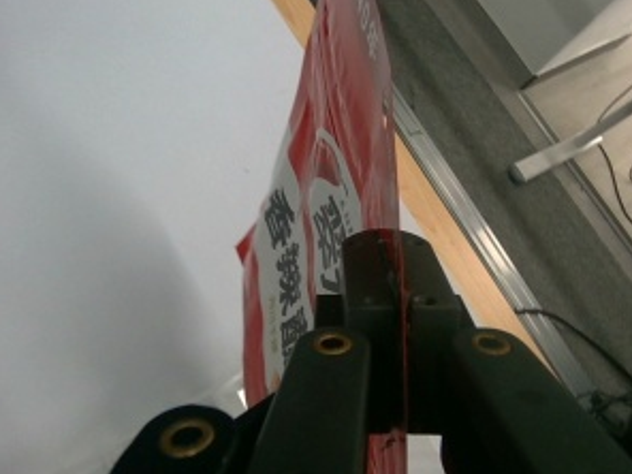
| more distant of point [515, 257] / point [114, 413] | point [515, 257] |
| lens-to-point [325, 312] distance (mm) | 93 |
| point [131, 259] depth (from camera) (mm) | 365 |
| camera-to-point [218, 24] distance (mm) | 474 |
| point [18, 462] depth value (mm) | 299 |
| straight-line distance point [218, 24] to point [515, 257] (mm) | 1181 |
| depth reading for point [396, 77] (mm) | 1473 |
